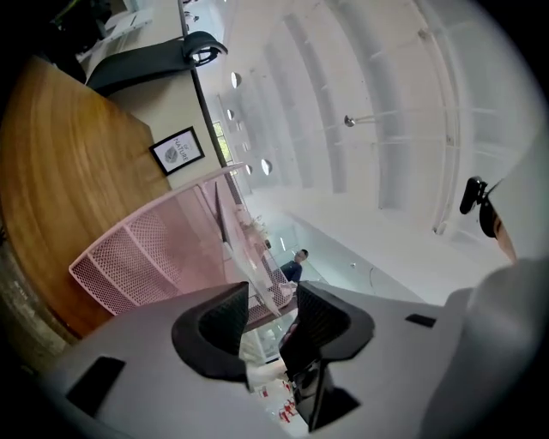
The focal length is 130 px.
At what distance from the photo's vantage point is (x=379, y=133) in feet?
5.314

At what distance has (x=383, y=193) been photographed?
2.081 m

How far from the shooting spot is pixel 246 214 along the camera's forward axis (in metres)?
0.557
